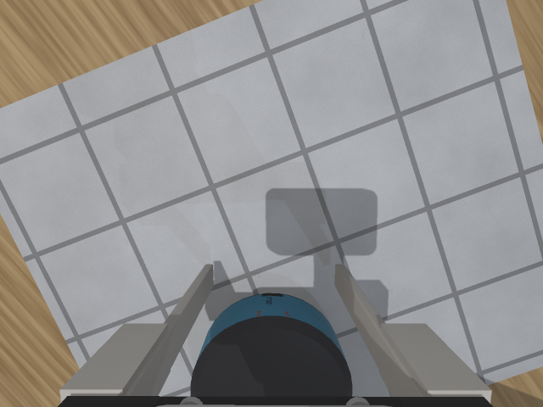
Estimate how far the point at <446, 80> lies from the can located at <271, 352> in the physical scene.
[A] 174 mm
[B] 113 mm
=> [A]
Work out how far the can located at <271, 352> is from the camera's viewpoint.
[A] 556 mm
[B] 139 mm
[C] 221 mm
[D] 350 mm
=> [B]
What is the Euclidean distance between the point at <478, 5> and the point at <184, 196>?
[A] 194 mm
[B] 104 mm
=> [A]
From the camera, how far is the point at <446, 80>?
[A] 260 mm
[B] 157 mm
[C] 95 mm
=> [B]
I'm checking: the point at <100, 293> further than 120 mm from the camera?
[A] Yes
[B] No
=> [A]
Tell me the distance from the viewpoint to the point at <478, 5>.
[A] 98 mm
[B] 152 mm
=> [B]
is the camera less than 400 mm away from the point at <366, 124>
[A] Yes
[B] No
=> [A]
